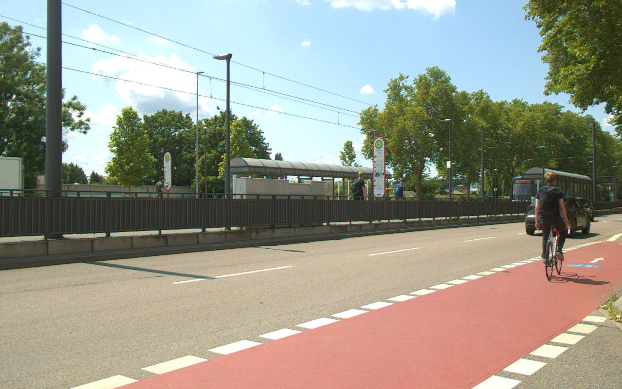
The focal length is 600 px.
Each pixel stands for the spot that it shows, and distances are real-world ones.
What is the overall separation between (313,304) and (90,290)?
336 cm

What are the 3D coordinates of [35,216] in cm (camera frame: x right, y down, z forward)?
(-536, 40, 1199)

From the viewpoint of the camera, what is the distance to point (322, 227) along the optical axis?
19645 mm

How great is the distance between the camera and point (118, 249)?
1332 cm

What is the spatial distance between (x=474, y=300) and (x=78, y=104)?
57.5m

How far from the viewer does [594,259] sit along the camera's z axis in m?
14.0

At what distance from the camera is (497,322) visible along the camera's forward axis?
7.00 m

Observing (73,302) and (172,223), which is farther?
(172,223)

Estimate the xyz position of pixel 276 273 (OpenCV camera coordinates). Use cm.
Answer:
(-62, 136, 1109)

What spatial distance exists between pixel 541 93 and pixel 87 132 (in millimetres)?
41735

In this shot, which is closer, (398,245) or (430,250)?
(430,250)

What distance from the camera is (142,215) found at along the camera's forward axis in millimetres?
14035

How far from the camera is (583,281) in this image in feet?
34.0

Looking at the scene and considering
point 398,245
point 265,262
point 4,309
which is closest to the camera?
point 4,309

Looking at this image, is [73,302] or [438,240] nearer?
[73,302]

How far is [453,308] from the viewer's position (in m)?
7.88

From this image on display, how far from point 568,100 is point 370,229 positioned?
38.4 feet

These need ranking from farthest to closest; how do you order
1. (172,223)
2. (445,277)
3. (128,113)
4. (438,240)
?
1. (128,113)
2. (438,240)
3. (172,223)
4. (445,277)

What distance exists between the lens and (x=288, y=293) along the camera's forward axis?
29.3 feet

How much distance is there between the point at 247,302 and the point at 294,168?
28.8 metres

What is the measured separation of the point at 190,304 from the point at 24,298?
7.39ft

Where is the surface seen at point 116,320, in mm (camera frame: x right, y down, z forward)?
(-2212, 1363, 7001)

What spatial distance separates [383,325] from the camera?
692cm
